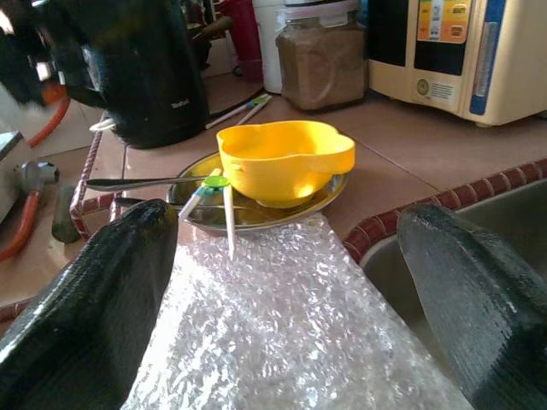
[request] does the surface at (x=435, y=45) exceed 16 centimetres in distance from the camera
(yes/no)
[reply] yes
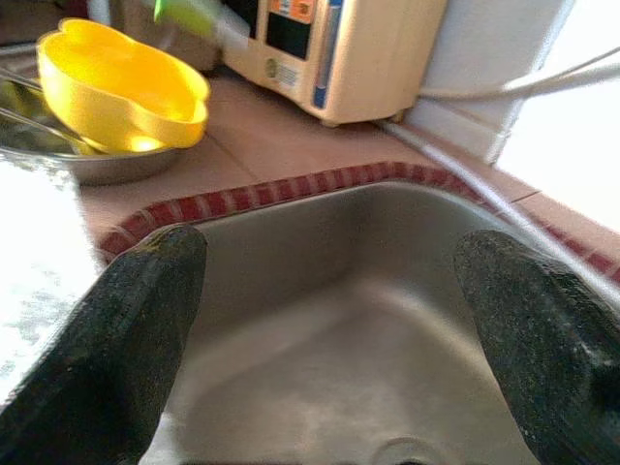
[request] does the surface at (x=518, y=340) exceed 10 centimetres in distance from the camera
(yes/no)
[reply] no
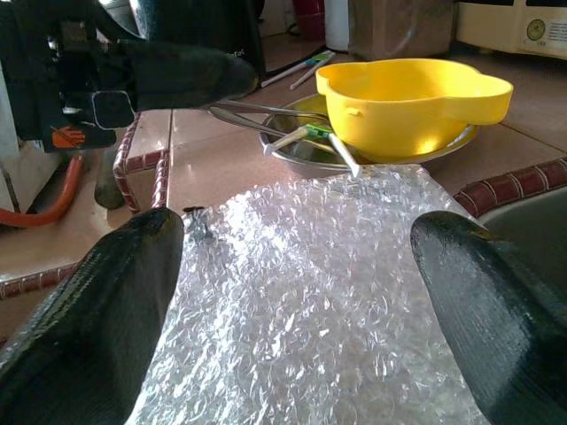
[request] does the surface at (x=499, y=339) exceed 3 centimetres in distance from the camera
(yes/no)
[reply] yes
